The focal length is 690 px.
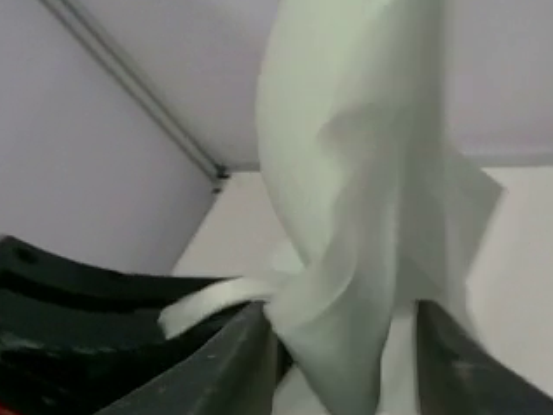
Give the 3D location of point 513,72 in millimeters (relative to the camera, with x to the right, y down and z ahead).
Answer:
(246, -141, 688)

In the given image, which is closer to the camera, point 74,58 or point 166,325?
point 166,325

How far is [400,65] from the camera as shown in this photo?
0.13 meters

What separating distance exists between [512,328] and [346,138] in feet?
1.81

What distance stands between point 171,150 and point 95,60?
0.18 meters

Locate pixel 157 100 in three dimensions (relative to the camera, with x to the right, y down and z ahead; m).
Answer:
(-0.176, -0.161, 1.061)

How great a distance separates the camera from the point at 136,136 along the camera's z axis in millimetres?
1054

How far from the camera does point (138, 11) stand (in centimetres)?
90.7

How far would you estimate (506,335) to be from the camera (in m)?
0.63

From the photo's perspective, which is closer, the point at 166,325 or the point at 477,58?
the point at 166,325

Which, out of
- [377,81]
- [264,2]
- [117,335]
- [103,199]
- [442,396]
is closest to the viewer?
[442,396]

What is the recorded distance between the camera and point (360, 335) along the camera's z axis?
146mm

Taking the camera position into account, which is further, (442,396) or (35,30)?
(35,30)

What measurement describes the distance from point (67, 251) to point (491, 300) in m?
0.59

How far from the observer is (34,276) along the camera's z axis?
0.22 metres

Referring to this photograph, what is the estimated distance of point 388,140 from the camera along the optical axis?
135 mm

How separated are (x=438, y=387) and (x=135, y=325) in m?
0.13

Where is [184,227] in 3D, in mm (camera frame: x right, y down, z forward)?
(-145, 32, 1119)

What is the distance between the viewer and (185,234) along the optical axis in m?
1.12

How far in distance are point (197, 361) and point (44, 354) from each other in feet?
0.34

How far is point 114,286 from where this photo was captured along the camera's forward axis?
0.23m

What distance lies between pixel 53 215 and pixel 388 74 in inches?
35.25

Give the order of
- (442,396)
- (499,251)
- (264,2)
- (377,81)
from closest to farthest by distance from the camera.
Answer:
(442,396) < (377,81) < (499,251) < (264,2)
